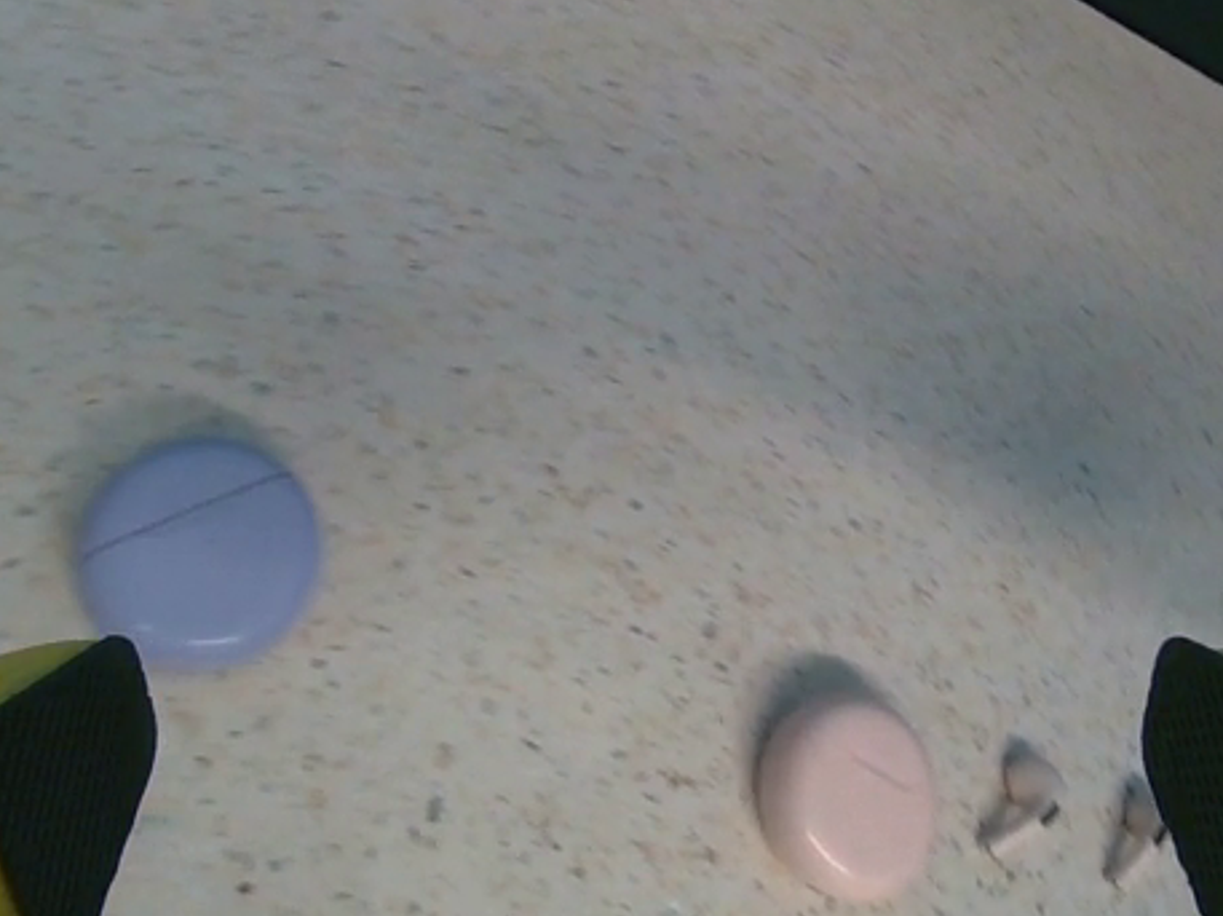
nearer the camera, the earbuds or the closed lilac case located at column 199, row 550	The closed lilac case
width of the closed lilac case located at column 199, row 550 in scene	5 centimetres
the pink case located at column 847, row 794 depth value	26 centimetres
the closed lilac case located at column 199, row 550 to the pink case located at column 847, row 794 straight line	17 centimetres
